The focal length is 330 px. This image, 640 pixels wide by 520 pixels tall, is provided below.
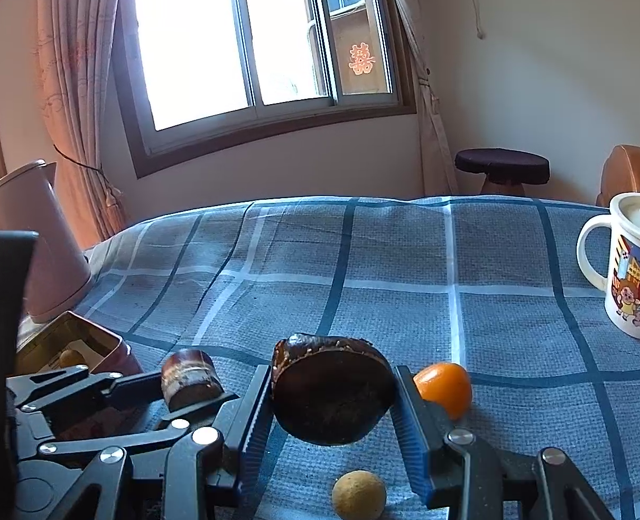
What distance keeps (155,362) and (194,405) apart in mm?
139

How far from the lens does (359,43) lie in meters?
1.773

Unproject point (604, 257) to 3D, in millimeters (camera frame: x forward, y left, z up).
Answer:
(218, -266, 11)

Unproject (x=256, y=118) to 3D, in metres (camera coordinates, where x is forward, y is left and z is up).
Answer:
(1.395, 0.296, 0.666)

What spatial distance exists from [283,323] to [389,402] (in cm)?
17.5

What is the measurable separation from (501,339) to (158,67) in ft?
4.746

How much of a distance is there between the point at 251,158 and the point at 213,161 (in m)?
0.181

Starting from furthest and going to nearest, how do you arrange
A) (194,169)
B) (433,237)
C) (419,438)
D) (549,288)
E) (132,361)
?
1. (194,169)
2. (433,237)
3. (549,288)
4. (132,361)
5. (419,438)

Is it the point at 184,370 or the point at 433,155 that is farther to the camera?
the point at 433,155

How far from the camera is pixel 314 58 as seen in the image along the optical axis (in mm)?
1568

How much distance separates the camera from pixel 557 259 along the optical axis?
0.811ft

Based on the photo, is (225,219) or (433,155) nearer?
(225,219)

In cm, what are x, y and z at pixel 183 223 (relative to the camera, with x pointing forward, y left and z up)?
(42.4, 19.1, 5.4)

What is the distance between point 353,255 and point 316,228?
0.055 m

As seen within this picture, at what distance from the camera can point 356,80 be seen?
183.5cm

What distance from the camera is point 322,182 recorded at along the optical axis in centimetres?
166.7

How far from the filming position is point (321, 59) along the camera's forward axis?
1590mm

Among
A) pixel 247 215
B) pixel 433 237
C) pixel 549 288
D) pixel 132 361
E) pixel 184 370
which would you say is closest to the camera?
pixel 184 370

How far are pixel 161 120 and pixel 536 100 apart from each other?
2.203m

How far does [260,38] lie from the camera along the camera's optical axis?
1.318m

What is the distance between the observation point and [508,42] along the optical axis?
156.6cm

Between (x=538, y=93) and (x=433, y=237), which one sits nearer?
(x=433, y=237)

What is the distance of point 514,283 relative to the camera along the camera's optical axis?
25.3 cm
